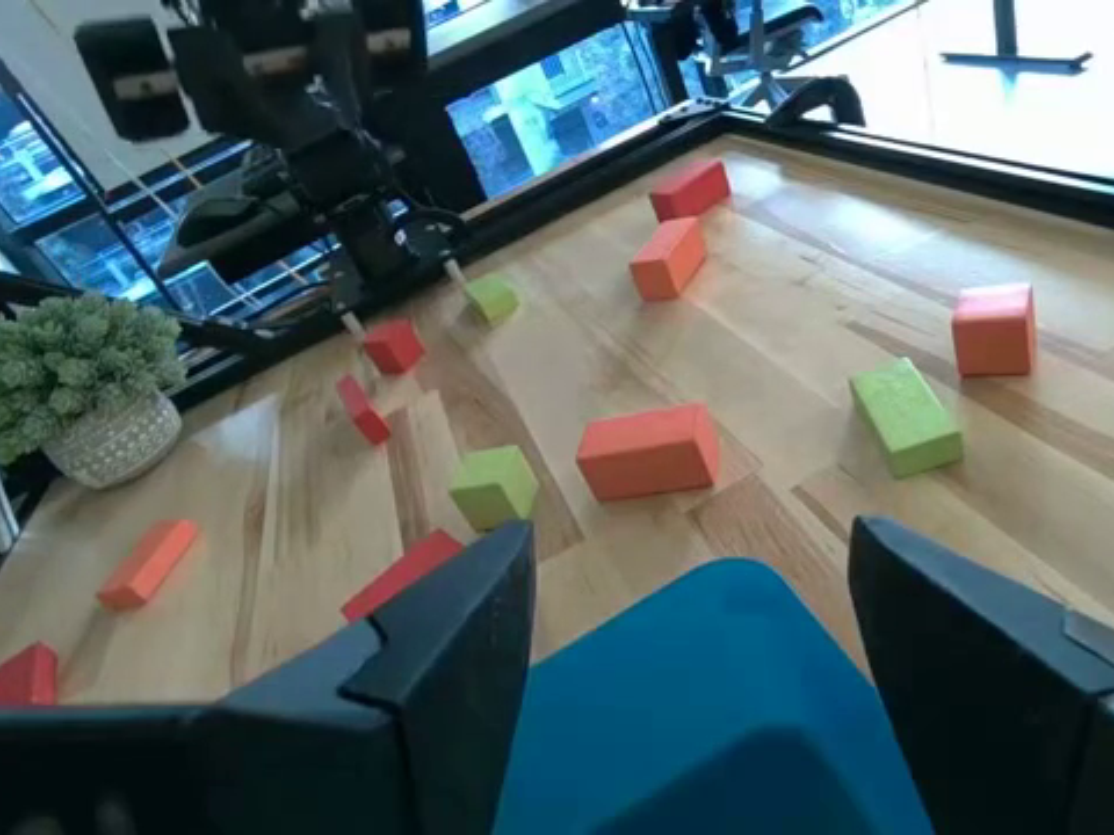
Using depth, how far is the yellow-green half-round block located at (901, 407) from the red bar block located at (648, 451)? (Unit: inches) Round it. about 4 in
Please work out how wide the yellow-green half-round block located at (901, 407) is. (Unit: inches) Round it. about 1 in
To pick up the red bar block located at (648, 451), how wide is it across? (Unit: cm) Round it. about 4 cm
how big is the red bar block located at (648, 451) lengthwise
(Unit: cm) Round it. about 7 cm
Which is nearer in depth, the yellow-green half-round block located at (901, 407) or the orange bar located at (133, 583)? the yellow-green half-round block
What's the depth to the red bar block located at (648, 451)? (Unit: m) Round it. about 0.35 m
